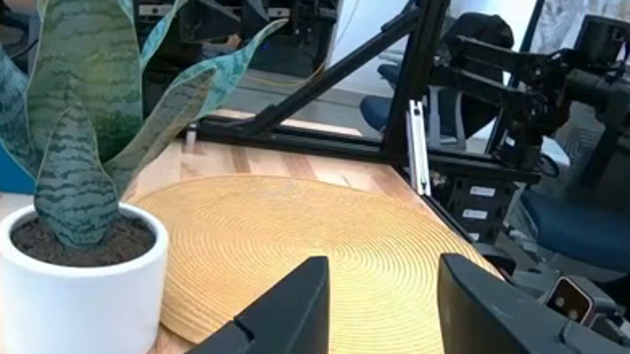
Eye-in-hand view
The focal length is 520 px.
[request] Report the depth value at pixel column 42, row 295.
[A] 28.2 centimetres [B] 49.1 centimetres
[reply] [A]
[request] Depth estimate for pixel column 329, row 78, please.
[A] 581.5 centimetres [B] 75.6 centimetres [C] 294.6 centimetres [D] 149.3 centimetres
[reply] [B]
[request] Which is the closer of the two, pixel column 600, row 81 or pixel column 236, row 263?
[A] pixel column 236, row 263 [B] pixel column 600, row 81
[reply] [A]
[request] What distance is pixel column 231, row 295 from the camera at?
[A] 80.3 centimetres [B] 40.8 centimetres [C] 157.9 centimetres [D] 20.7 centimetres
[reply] [B]
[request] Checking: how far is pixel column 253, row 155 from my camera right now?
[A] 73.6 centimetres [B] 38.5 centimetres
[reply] [A]
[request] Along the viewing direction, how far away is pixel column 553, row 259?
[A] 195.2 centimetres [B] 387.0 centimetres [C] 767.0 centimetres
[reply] [A]
